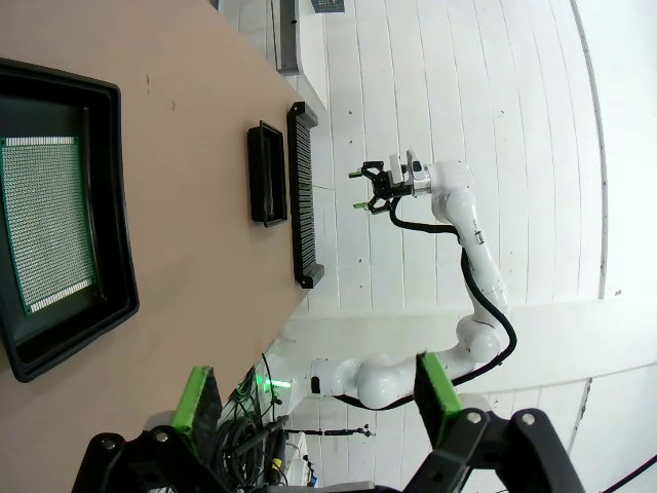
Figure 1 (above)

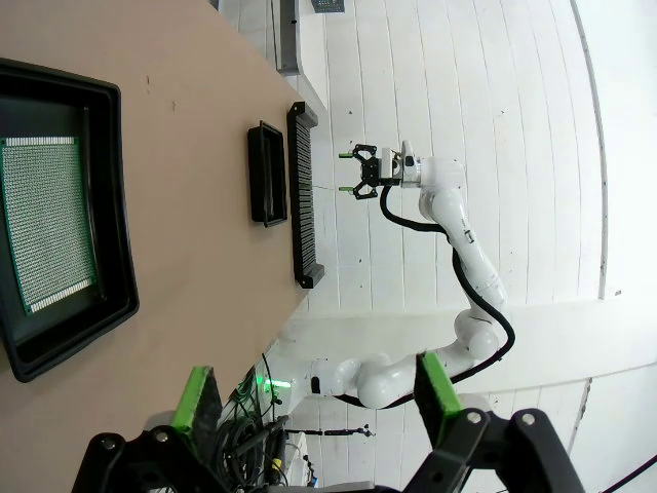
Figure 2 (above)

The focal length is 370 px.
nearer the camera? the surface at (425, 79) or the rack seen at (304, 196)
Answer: The rack seen at (304, 196), it seems.
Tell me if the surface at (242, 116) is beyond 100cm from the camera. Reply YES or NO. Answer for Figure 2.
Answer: NO
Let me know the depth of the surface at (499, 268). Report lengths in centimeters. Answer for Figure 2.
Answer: Looks like 197.9cm.
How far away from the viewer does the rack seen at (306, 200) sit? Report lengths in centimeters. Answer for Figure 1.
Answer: Roughly 98.4cm from the viewpoint.
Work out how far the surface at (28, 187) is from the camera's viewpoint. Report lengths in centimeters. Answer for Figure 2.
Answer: It's roughly 19.0cm from the lens.
